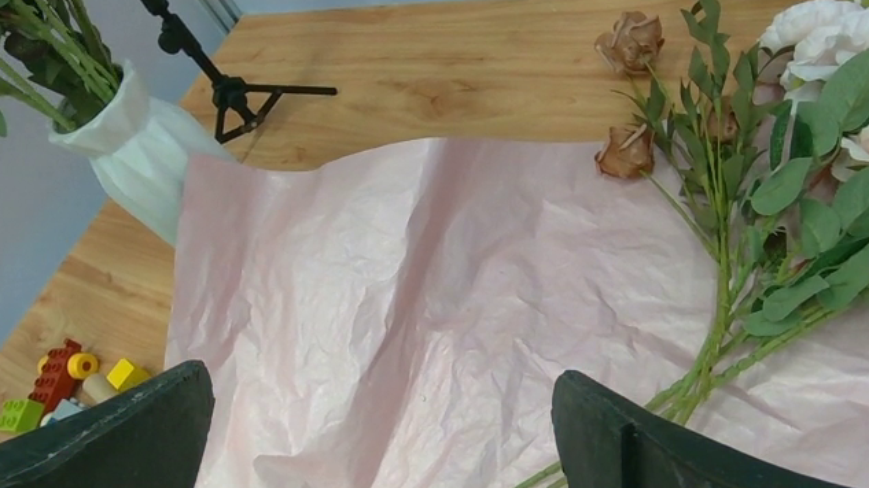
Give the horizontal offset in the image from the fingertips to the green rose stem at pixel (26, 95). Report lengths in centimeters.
I'd say 21.5cm left.
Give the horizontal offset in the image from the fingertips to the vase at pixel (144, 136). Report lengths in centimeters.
I'd say 15.8cm left.
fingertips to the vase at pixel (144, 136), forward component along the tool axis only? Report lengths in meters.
Still 0.236m.
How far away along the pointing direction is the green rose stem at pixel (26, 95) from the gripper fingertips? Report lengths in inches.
9.1in along the approach axis.
